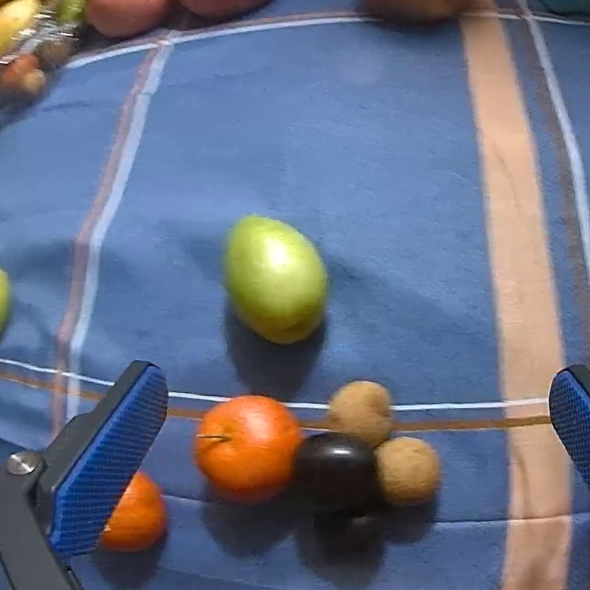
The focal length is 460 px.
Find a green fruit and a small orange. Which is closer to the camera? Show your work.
Green fruit: at (277, 282), depth ≈ 16.2 cm
Small orange: at (135, 526), depth ≈ 13.2 cm
Comparison: 13.2 < 16.2
Closer to the camera: small orange
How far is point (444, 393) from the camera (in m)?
0.166
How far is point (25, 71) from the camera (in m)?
0.265
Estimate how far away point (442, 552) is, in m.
0.138
